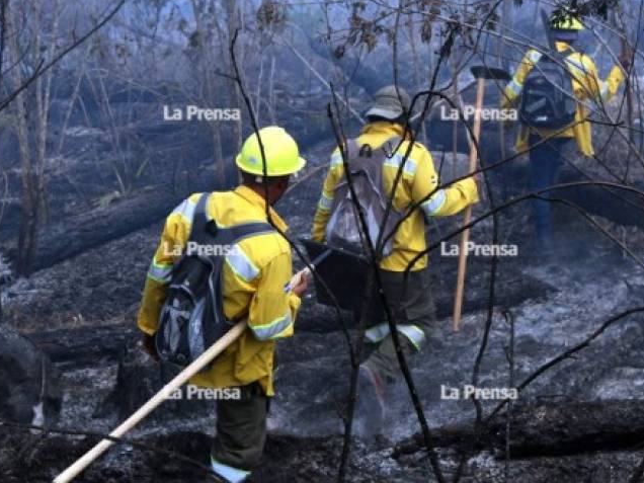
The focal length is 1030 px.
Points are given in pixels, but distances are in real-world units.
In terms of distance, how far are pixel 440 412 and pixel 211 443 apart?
174 centimetres

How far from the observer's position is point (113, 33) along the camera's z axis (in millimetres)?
12232

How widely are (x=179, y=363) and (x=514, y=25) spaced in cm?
870

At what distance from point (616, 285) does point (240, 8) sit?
3.71 meters

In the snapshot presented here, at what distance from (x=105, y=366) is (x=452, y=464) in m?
3.42

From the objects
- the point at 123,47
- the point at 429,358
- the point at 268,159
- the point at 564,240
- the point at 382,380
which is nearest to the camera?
the point at 268,159

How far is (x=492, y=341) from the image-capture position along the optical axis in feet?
23.2

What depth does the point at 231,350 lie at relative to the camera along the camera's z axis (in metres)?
4.25

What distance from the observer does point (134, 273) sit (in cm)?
865

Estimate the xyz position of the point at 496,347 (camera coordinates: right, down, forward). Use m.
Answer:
(1.17, 0.71, 6.93)

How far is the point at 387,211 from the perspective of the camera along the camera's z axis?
207 centimetres

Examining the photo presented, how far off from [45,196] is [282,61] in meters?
5.00

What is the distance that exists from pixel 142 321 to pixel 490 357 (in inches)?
115

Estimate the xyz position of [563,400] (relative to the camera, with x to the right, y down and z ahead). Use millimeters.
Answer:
(1032, 679, 4404)

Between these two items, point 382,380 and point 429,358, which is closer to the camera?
point 382,380

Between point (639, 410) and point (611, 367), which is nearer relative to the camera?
point (639, 410)

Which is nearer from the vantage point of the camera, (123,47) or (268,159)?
(268,159)

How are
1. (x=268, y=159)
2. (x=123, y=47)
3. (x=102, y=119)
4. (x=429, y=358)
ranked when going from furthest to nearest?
(x=102, y=119), (x=123, y=47), (x=429, y=358), (x=268, y=159)

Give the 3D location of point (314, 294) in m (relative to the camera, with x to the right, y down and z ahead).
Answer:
(-0.05, 0.38, 7.37)

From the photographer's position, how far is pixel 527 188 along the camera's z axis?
8.55 meters

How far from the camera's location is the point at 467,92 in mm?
10468

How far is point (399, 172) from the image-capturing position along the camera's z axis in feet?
6.59

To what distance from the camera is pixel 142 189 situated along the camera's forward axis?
33.8ft
